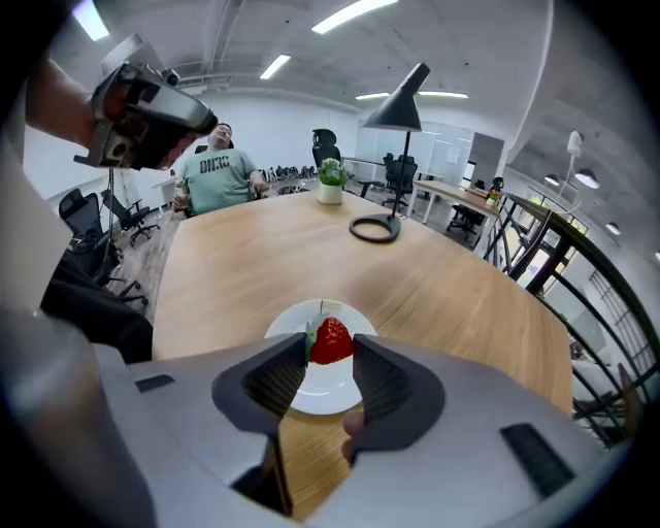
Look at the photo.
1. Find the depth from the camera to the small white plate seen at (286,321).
20.7 centimeters
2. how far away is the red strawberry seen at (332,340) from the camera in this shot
10.2 centimeters
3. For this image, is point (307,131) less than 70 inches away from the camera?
no
